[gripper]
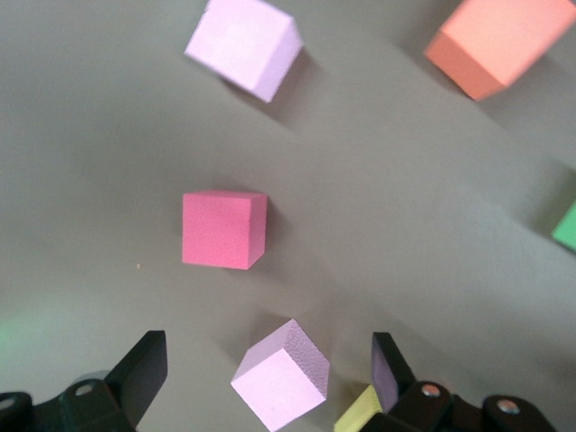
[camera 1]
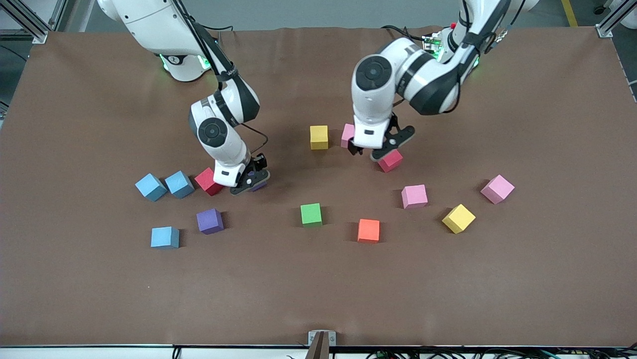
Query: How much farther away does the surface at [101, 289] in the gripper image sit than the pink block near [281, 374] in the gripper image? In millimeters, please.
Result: about 86 mm
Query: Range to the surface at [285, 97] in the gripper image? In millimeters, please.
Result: about 323 mm
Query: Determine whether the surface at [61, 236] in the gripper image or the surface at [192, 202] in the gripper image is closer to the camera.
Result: the surface at [192, 202] in the gripper image
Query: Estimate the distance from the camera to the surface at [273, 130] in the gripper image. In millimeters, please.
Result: about 329 mm
